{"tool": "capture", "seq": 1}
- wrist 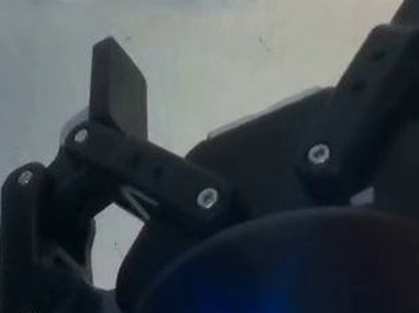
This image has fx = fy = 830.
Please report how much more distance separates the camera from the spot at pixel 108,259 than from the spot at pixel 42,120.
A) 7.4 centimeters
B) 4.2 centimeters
A)
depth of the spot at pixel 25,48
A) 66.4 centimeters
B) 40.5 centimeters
B)
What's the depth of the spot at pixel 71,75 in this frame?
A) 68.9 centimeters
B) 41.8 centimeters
B)
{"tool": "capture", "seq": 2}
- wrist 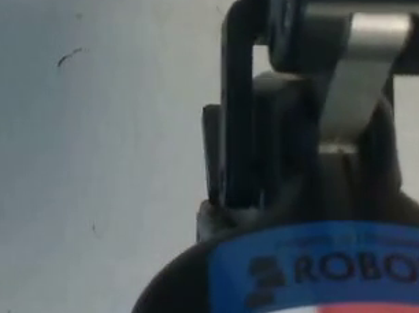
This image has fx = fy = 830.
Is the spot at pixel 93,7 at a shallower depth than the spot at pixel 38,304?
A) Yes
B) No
A)
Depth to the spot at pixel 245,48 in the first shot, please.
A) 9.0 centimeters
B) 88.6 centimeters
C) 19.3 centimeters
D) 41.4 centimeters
D)
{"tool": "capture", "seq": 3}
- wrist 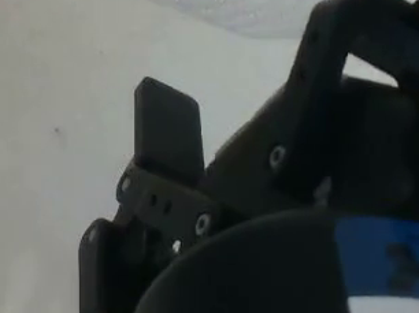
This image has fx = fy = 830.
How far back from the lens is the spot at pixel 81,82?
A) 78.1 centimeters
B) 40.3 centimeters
B)
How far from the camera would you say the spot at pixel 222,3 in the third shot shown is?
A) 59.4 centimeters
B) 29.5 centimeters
B)
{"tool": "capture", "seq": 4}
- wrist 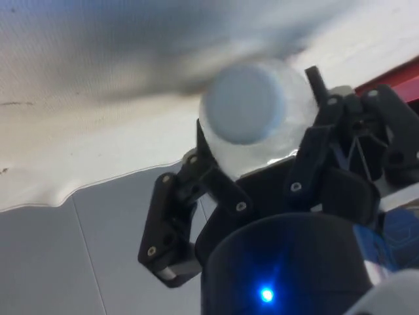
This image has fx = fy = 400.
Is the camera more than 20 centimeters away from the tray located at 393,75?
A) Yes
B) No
A)
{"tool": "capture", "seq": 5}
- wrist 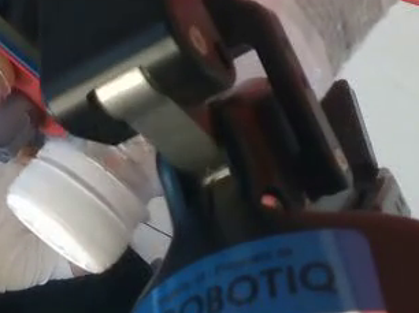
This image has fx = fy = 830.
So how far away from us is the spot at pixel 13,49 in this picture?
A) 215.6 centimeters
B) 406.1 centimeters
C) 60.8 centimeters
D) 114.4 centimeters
D)
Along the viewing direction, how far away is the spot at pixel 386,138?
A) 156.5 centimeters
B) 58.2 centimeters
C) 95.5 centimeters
B)
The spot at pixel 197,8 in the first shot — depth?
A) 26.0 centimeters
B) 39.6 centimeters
B)
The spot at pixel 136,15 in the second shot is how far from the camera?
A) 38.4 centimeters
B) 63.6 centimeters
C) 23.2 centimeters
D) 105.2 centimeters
A)
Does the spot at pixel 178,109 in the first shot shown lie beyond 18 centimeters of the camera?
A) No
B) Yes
B)
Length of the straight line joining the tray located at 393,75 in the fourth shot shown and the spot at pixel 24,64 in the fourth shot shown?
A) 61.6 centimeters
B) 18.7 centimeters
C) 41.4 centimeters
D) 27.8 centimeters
C)
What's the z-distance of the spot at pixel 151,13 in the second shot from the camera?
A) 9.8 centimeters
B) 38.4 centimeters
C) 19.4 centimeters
B)
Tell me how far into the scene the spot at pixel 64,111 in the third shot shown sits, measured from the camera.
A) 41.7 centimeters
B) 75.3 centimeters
A)
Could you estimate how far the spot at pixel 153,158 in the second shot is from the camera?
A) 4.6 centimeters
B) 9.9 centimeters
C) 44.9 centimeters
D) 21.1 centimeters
C)
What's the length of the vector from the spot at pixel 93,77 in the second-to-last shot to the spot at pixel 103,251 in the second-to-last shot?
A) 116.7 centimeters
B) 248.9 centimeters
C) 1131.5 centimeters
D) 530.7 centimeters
A)
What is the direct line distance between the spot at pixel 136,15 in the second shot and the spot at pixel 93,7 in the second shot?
2.0 centimeters
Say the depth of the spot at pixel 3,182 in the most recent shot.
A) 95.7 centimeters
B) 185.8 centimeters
B)
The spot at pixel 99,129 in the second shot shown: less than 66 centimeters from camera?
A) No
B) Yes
B)
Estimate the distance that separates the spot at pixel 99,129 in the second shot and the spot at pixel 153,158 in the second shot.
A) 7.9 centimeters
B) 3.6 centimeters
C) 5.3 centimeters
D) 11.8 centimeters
B)
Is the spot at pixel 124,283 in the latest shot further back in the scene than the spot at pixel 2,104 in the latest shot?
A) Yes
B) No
A)
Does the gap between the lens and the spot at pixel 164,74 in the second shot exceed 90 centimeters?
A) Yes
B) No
B)
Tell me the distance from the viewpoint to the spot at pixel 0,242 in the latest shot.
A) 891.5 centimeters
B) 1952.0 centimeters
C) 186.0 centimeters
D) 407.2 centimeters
C)
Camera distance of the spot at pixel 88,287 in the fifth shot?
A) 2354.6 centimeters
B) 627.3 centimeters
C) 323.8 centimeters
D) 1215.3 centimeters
C)
